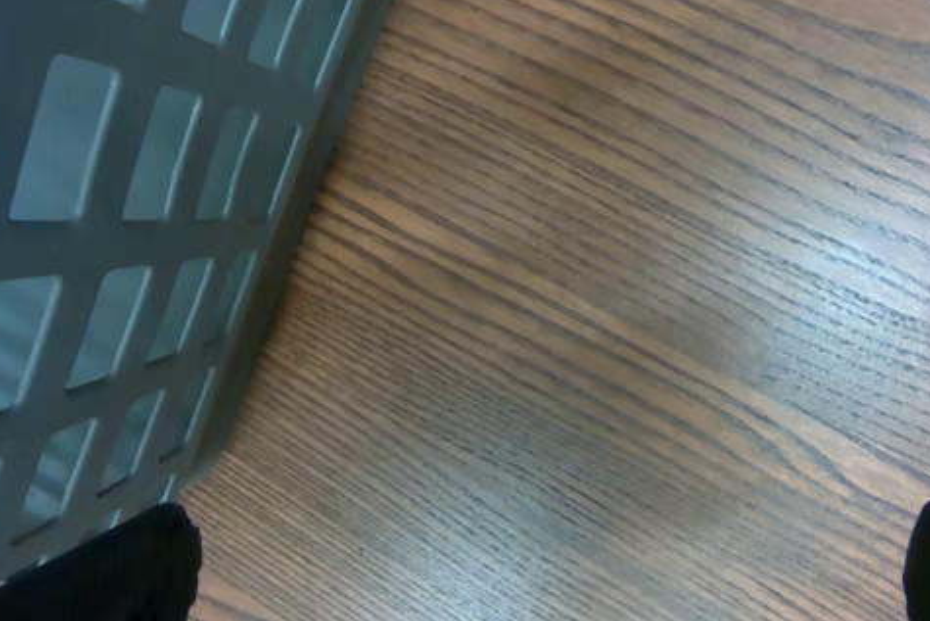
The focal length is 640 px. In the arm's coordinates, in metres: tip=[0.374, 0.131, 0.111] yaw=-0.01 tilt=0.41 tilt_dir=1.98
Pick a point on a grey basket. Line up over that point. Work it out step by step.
Grey basket: at (130, 89)
Going straight down, the gripper lands at: (596, 389)
Gap right in the picture ≈ -0.083 m
Gap up in the picture ≈ 0.075 m
Picture right, in the arm's axes = (cos(yaw), sin(yaw)) = (cos(-0.01), sin(-0.01)) = (1.000, -0.010)
Picture up, in the arm's axes = (-sin(yaw), cos(yaw)) = (0.010, 1.000)
Move = gap right · picture right + gap up · picture up = -0.083 · (1.000, -0.010) + 0.075 · (0.010, 1.000) = (-0.082, 0.076) m
New position = tip + move = (0.374, 0.131) + (-0.082, 0.076) = (0.292, 0.207) m
Distance to move = √((-0.082)² + 0.076²) = 0.112 m
Already lined up (within 0.02 m)? 0.112 ≥ 0.02, so no
